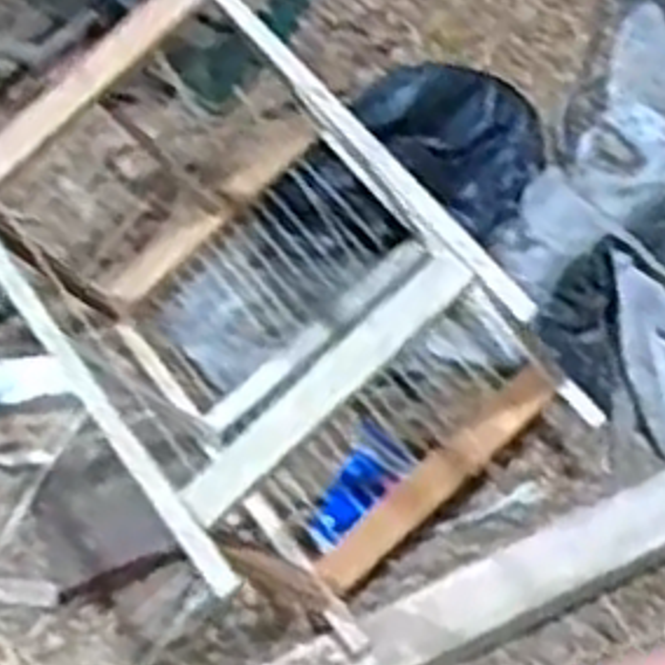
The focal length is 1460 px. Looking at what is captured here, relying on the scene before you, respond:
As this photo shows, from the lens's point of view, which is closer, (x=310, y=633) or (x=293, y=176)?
(x=310, y=633)

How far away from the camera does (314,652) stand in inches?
39.39

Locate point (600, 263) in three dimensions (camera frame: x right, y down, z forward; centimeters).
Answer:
(19.2, -4.9, 103.9)

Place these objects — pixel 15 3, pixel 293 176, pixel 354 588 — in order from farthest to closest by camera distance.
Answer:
pixel 15 3, pixel 293 176, pixel 354 588

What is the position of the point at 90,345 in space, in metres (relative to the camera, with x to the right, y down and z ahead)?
(-0.177, 0.008, 1.105)

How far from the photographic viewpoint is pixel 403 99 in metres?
1.134

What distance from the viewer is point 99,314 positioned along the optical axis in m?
1.117

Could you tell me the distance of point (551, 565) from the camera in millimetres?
1003

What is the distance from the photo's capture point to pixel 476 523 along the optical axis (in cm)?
104.4

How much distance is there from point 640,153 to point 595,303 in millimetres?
120

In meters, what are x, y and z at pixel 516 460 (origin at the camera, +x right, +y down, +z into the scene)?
(0.132, 0.092, 1.058)

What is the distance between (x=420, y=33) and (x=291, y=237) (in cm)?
21.9

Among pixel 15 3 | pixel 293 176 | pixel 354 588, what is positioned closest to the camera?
pixel 354 588

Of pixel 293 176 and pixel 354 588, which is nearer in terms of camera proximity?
pixel 354 588

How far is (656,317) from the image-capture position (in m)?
1.034

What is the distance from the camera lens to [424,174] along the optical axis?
114.3 cm

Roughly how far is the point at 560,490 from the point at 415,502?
12.6cm

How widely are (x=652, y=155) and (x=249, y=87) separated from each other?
0.337 m

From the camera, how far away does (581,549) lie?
1.003 metres

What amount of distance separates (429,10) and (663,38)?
0.198 metres

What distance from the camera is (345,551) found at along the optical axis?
1.002 meters

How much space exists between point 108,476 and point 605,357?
0.367 metres

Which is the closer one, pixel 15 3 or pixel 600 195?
pixel 600 195
